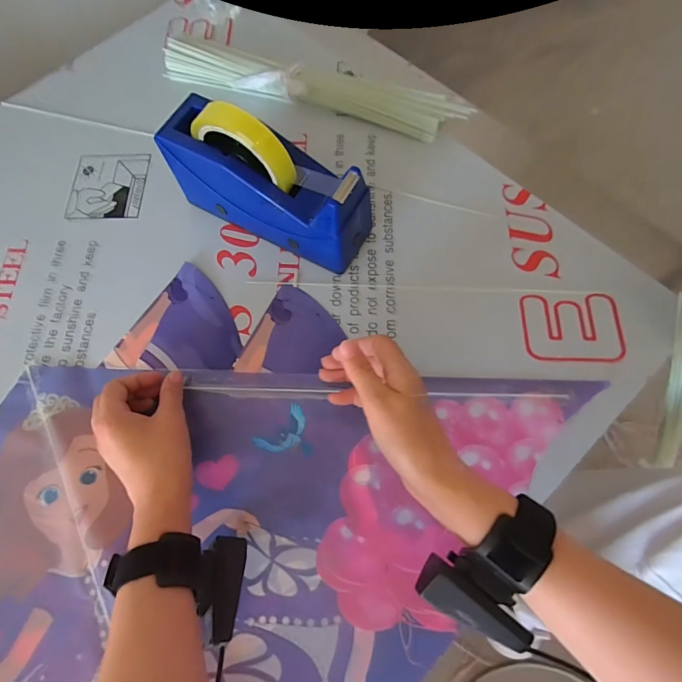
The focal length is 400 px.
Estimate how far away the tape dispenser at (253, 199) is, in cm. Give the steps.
Edges: (157, 131), (370, 232)
Actual span: about 22.9 cm
Span in the image = sqrt((370 - 157)^2 + (232 - 131)^2) = 236 px
Depth = focal length * actual span / span in the image = 400 * 22.9 / 236 = 38.8 cm
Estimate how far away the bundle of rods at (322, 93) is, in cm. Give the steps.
Edges: (163, 46), (471, 116)
Actual span: about 38.5 cm
Span in the image = sqrt((471 - 163)^2 + (116 - 46)^2) = 316 px
Depth = focal length * actual span / span in the image = 400 * 38.5 / 316 = 48.7 cm
